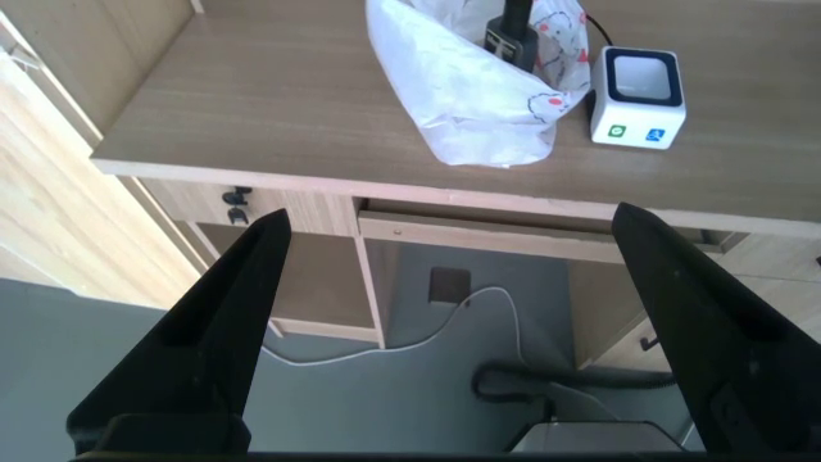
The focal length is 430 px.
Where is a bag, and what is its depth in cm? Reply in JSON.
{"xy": [485, 108], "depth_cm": 44.7}
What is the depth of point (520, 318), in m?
1.153
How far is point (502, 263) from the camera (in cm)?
125.1
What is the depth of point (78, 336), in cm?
116.6
